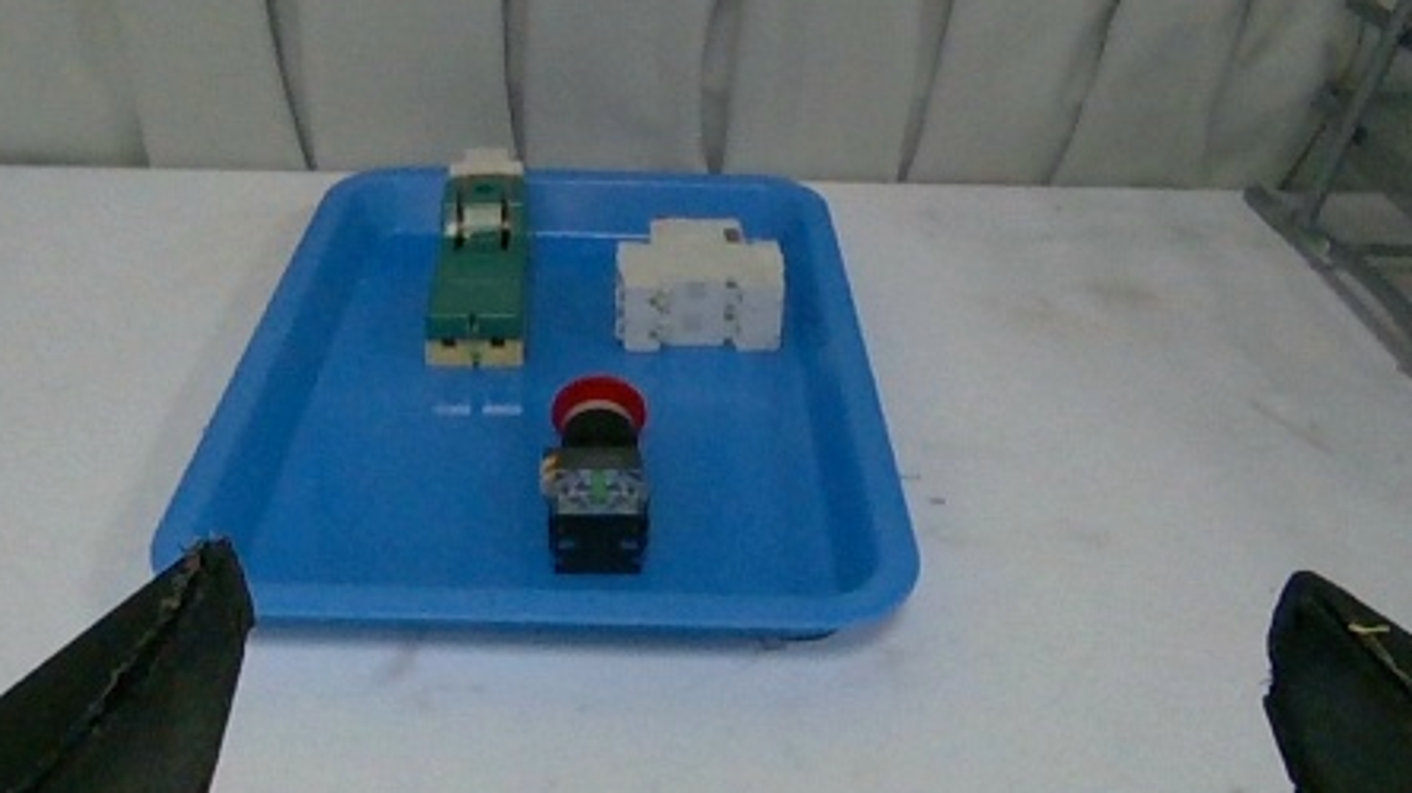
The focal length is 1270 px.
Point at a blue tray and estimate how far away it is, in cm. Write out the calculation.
Location: (366, 474)
Endpoints: (227, 393), (880, 409)
Span in the image = √((880 − 227)² + (409 − 393)²) = 653 px
Physical span ≈ 26.1 cm
Distance = focal length × physical span ÷ span in the image = 1270 × 26.1 ÷ 653 = 50.8 cm
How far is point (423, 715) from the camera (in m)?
0.41
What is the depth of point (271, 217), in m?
0.70
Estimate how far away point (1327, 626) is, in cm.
9.3
